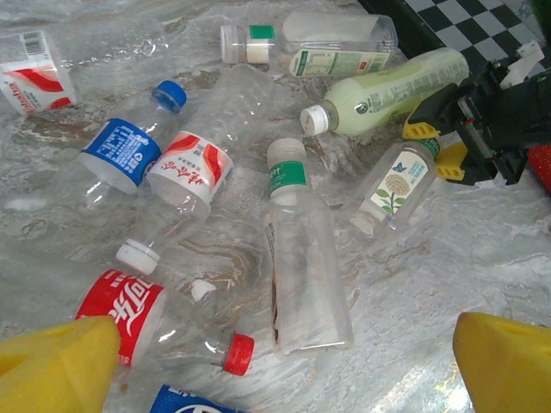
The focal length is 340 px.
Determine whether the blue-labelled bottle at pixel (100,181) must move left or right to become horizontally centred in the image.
right
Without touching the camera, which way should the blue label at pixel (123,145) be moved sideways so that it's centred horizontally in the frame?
right
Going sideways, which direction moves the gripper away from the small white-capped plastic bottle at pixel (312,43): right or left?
left
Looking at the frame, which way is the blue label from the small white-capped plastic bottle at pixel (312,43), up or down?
down
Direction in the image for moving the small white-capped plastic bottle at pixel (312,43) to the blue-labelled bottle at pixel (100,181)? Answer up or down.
down
